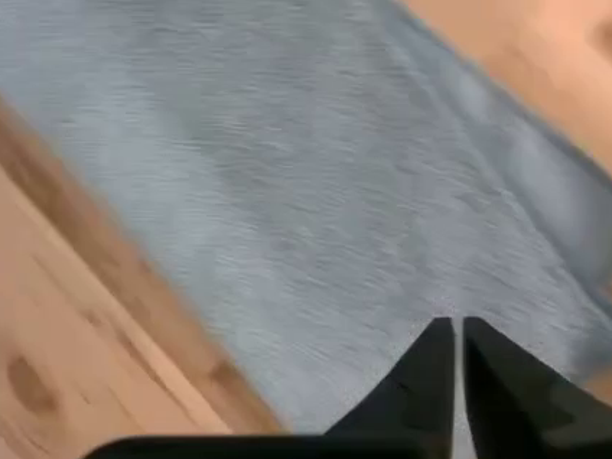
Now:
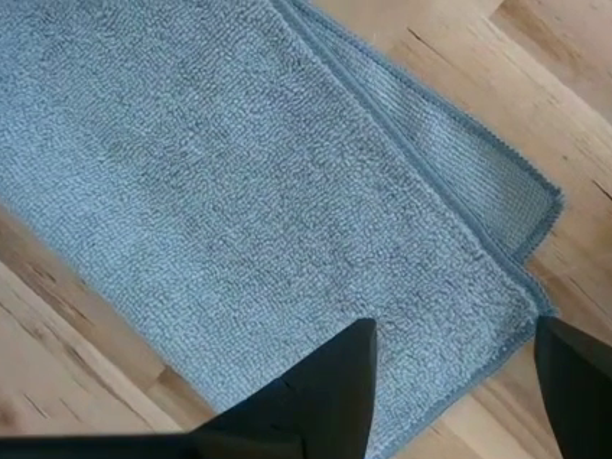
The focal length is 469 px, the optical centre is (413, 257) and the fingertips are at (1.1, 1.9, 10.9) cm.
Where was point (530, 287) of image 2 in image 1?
out of view
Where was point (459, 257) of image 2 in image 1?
[541, 276]
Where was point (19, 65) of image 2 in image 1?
[114, 49]
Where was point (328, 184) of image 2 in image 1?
[412, 190]
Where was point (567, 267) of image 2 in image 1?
out of view
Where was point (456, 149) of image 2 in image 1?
[547, 167]
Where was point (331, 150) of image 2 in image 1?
[418, 157]
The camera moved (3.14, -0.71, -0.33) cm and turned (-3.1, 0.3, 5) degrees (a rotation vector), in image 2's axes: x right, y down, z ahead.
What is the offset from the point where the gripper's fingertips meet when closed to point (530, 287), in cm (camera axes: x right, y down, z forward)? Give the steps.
Same point in image 1: out of view, so can't triangulate
Depth ≈ 18.9 cm
Right of the camera = (x − centre x) × depth ÷ focal length = (530 − 413) × 18.9 ÷ 469 = 4.7 cm
Down from the camera = (y − centre y) × depth ÷ focal length = (287 − 257) × 18.9 ÷ 469 = 1.2 cm
Offset = (right, down, depth) − fingertips = (4.7, 1.2, 18.9) − (1.1, 1.9, 10.9) = (3.6, -0.7, 8.0) cm
Between the fingers? no
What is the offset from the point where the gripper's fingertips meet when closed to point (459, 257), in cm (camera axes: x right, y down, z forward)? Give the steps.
Same point in image 1: (541, 276)
Lens distortion: small
With the camera's turn undone = (541, 276) rotated by (3.1, -0.3, -5) degrees = (538, 240)
Disparity in x = 538 − 459 = 79 px
Pixels from centre = 538 − 413 = 125 px
Depth = (focal length × move right − pixels from centre × move ahead) ÷ disparity = (469 × 3.14 − 125 × (-0.33)) ÷ 79 = (1472.66 − (-41.25)) ÷ 79 = 1513.91 ÷ 79 = 19.2 cm
Right of the camera = (x − centre x) × depth ÷ focal length = (459 − 413) × 19.2 ÷ 469 = 1.9 cm
Down from the camera = (y − centre y) × depth ÷ focal length = (257 − 257) × 19.2 ÷ 469 = 0.0 cm
Offset = (right, down, depth) − fingertips = (1.9, 0.0, 19.2) − (1.1, 1.9, 10.9) = (0.8, -1.9, 8.3) cm
Between the fingers? no
